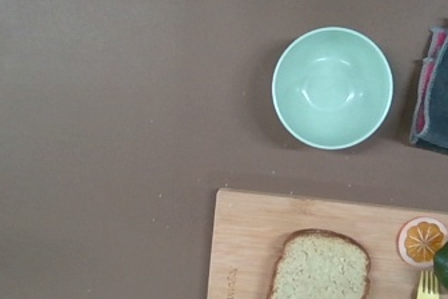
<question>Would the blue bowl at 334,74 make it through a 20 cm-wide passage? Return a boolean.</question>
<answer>true</answer>
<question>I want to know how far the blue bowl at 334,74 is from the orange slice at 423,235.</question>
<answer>20.3 cm</answer>
